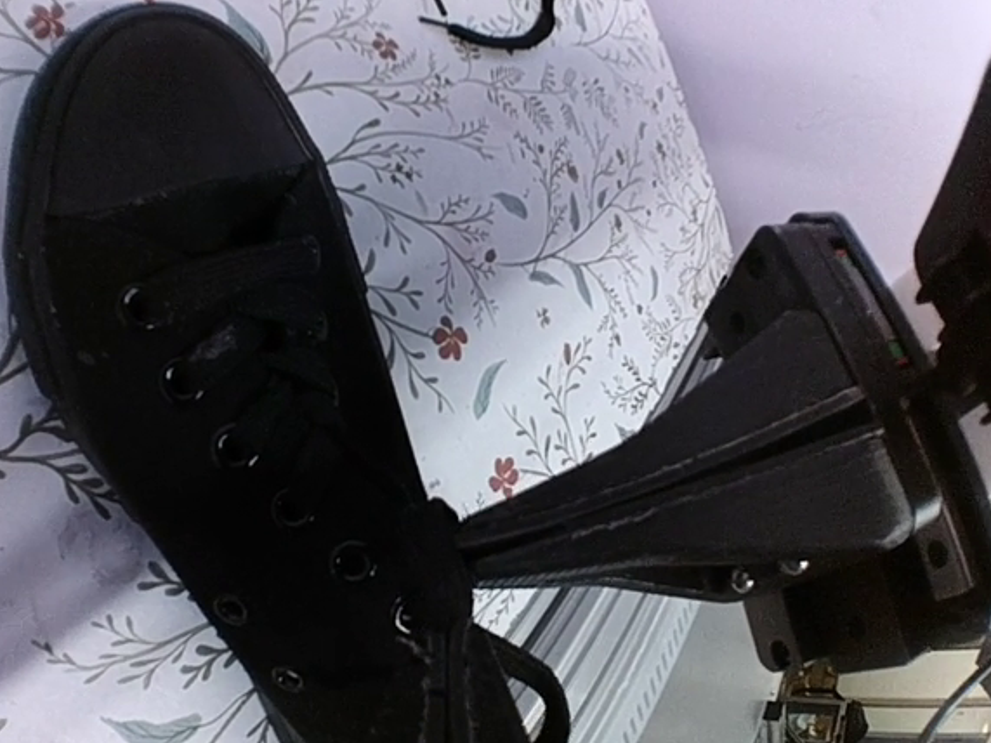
hand move to the black shoe at pixel column 191, row 309:
Left: 4.8 cm, up: 4.9 cm and forward: 3.5 cm.
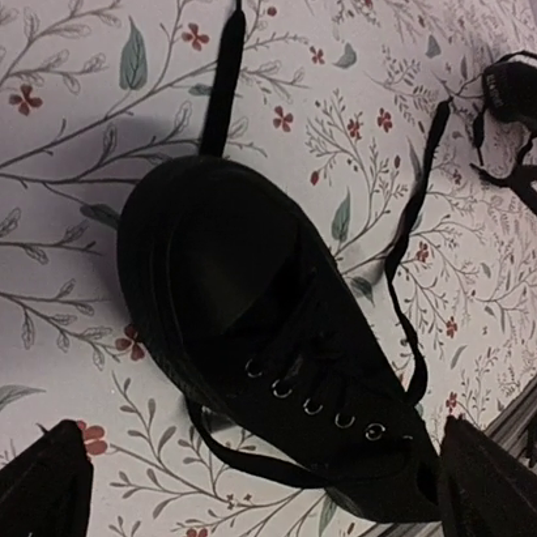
hand move to the black shoe at pixel column 242, row 305:
Left: 0.7 cm, up: 0.0 cm and forward: 5.7 cm.
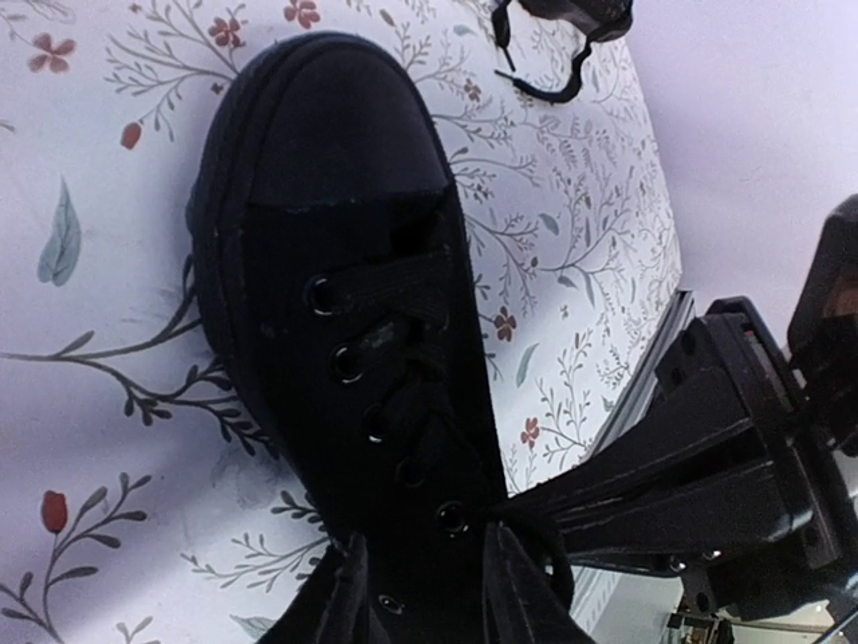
hand move to the black shoe at pixel column 338, row 307:
Left: 1.9 cm, up: 4.6 cm and forward: 2.7 cm.
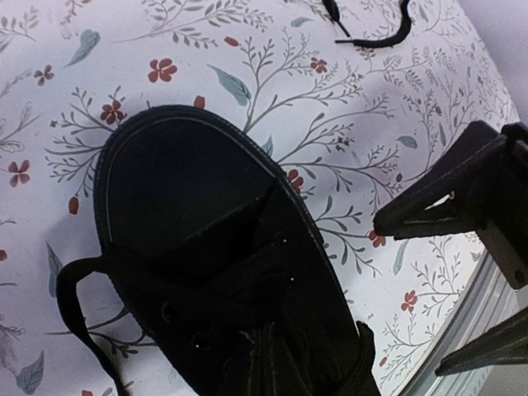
hand move to the black shoe:
Left: 1.6 cm, up: 2.8 cm and forward: 1.1 cm.
